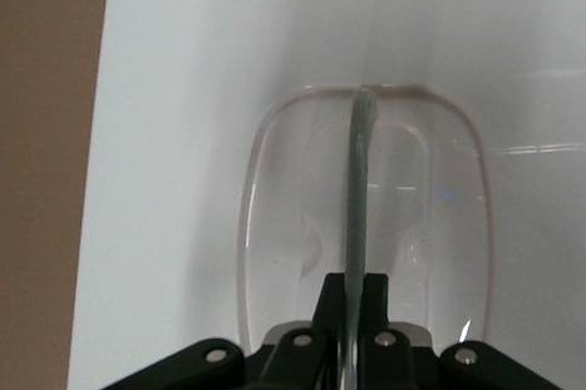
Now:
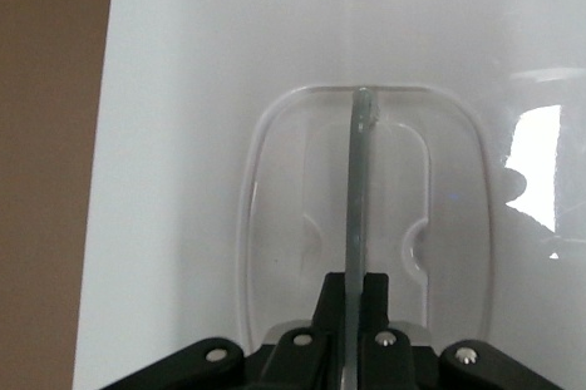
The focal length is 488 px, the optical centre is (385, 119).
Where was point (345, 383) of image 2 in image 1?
moved
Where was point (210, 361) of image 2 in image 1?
on the gripper
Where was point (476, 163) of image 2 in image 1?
moved
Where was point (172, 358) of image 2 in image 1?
on the gripper
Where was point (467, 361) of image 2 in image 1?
on the gripper
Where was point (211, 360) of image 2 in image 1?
on the gripper
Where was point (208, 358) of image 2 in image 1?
on the gripper
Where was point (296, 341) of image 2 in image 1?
on the gripper
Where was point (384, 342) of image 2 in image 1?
on the gripper
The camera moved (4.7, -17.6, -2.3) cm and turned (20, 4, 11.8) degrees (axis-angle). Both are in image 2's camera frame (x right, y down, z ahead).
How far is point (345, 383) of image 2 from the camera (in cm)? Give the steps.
In image 1: it moved, so can't triangulate
Depth by eye: about 12.8 cm
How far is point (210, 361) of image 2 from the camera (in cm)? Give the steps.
In image 1: it moves with the camera, so can't triangulate
Depth by eye: about 10.6 cm
